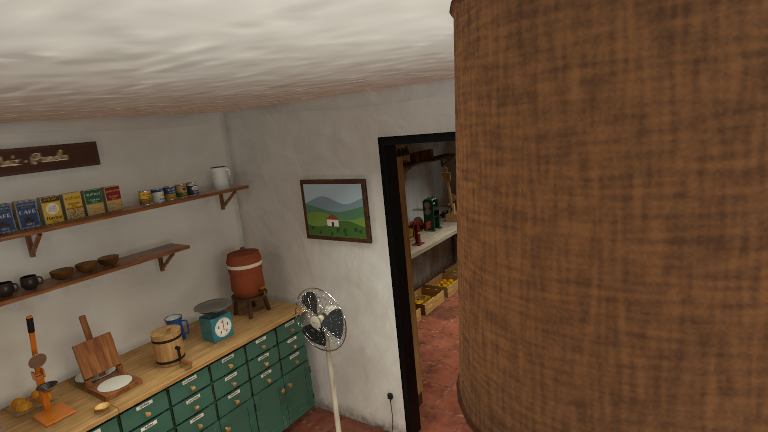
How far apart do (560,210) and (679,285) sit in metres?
0.064

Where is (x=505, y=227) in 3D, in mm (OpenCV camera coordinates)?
(71, 7, 274)

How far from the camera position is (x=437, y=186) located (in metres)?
6.487

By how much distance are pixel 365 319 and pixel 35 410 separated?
1.881 m

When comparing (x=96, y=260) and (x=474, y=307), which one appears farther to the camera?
(x=96, y=260)

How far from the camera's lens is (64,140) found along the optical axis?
2696 mm

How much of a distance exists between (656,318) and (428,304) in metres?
5.130

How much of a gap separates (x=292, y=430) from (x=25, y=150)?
8.133ft

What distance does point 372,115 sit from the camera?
283.2 cm

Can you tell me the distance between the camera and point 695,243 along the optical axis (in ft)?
0.712

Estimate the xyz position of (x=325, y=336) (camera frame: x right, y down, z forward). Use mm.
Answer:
(-366, 754, 2944)

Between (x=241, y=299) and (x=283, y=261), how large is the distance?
416 millimetres

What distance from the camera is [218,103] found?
2559 mm

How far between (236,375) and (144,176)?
1429 millimetres

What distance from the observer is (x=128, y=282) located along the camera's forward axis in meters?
3.024

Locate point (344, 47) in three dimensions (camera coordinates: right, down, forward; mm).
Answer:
(-93, -398, 1110)

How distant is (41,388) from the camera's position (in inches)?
92.30

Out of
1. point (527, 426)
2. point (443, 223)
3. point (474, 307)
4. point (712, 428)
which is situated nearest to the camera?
point (712, 428)

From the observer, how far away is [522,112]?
0.827 feet

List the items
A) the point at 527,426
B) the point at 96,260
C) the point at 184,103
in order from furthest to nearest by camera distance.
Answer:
the point at 96,260
the point at 184,103
the point at 527,426

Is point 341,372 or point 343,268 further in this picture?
point 341,372

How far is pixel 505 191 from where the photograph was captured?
0.885 ft

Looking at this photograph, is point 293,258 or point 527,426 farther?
point 293,258
